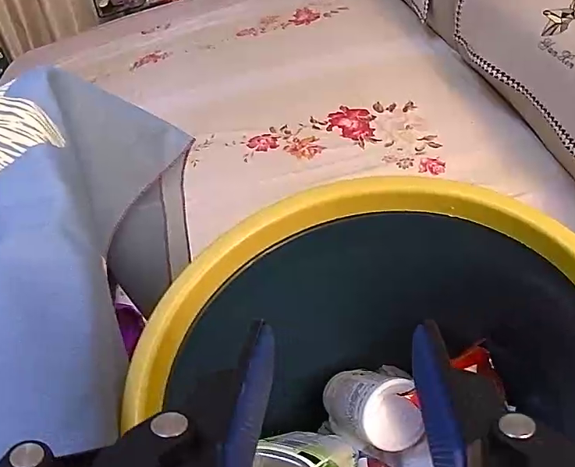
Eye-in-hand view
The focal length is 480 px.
For the point at 51,260 and the point at 364,3, whose distance to the camera is larger?
Answer:
the point at 364,3
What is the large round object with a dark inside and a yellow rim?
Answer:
It is an open bin or bucket.
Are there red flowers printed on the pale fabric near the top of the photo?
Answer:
Yes, the pale fabric has red flowers printed on it.
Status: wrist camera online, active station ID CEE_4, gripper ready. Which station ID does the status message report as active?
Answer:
CEE_4
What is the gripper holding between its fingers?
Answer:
Nothing
